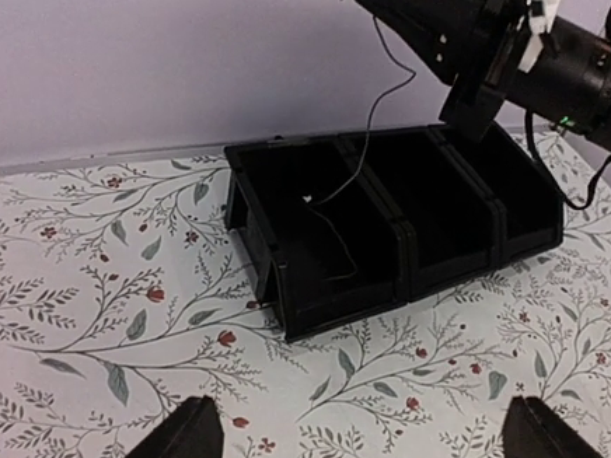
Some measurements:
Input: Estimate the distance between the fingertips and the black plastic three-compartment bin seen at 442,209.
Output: 44.7 centimetres
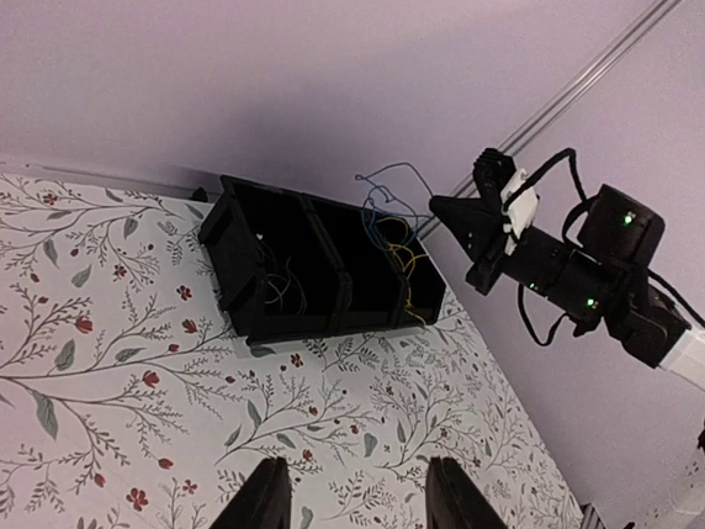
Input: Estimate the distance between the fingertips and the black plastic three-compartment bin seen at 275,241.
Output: 43.2 centimetres
